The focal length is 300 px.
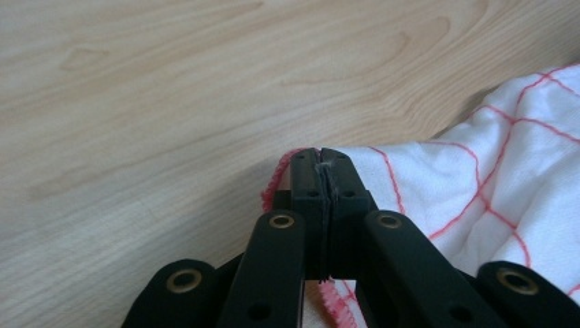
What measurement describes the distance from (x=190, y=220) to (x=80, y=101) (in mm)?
76

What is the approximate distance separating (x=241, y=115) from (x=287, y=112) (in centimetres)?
2.3

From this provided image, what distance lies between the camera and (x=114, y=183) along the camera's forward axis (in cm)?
12.1

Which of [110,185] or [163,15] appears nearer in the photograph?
[110,185]

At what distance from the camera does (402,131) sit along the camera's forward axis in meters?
0.159

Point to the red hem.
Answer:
(274, 183)

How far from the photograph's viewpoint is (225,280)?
0.204 ft

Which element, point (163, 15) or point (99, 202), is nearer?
point (99, 202)

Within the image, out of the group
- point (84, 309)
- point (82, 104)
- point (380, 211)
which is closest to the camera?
point (380, 211)

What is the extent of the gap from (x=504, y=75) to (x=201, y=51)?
19.2cm

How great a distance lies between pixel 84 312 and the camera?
0.101 metres

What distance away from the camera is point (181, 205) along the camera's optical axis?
0.122 metres

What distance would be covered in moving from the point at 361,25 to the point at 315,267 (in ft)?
0.542

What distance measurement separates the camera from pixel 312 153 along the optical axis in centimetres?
10.0

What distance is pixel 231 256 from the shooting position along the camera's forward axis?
4.62 inches

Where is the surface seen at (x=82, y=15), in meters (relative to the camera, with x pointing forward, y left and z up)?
(0.153, 0.108, 0.077)

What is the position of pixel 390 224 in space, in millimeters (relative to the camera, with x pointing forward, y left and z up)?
(70, -24, -14)

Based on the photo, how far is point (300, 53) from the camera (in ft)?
0.555
